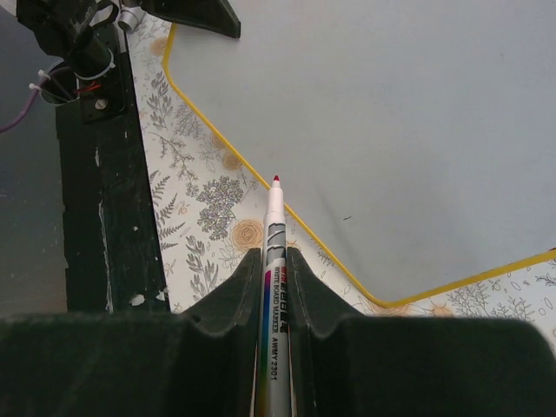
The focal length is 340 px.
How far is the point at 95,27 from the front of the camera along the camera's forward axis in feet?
1.840

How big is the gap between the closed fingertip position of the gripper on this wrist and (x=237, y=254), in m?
0.258

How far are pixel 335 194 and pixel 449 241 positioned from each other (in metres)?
0.105

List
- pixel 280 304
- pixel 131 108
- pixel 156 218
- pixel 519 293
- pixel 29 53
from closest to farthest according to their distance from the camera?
pixel 280 304, pixel 519 293, pixel 156 218, pixel 131 108, pixel 29 53

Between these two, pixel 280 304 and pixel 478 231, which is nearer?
pixel 280 304

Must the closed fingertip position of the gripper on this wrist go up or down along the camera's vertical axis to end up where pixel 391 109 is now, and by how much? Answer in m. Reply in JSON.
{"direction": "up", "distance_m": 0.096}

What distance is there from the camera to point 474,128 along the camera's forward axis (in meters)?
0.227

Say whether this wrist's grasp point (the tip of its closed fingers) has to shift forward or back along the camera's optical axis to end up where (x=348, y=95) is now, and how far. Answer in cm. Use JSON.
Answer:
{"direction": "forward", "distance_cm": 11.7}

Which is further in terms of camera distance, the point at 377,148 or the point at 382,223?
the point at 382,223

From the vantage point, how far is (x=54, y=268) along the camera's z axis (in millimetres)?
425

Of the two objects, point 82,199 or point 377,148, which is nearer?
point 377,148

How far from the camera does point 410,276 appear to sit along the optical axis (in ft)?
1.046

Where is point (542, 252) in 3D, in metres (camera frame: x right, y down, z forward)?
(0.184, 0.028, 0.236)

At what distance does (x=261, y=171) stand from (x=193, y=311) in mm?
279

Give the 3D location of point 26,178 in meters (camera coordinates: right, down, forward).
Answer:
(-0.360, -0.048, 0.482)

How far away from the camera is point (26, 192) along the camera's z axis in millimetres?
474

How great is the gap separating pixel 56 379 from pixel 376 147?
0.274 meters

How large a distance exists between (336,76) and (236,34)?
3.55 inches

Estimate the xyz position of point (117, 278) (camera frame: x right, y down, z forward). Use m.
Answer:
(-0.194, 0.080, 0.410)

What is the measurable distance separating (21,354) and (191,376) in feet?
0.062

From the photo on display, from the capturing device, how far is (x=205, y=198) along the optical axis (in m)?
0.433

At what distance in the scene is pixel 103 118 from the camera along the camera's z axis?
1.649ft

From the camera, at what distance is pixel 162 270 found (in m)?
0.408

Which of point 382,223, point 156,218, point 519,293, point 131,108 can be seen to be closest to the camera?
point 382,223

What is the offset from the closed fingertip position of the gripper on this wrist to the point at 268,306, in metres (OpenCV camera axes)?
(-0.002, 0.013, -0.032)

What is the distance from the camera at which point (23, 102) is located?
537 millimetres

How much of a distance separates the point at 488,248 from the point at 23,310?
0.504m
